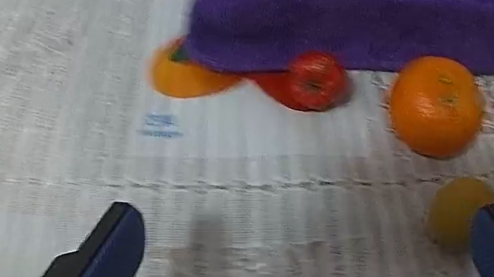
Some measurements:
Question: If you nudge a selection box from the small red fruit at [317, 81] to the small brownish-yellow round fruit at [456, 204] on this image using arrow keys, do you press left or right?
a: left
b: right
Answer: b

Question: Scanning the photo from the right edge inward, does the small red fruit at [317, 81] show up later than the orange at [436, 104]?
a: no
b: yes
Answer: b

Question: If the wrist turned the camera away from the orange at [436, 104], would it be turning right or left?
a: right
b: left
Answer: b

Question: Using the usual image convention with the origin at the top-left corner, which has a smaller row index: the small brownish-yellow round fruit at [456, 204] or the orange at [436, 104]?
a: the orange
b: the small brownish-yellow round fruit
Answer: a

